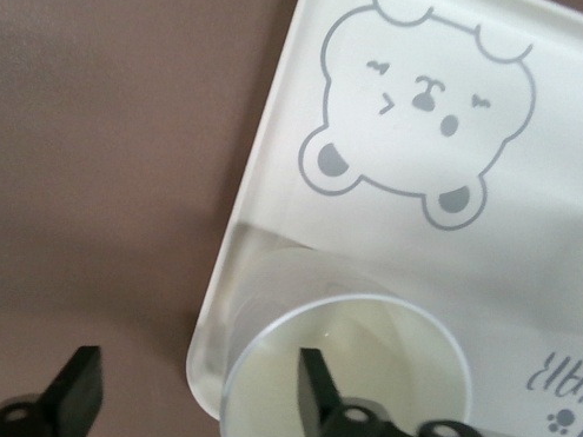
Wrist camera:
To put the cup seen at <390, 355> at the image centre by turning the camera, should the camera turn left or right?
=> Right
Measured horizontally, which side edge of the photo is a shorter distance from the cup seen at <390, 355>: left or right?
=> Right
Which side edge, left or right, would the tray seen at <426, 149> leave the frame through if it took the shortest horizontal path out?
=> Right
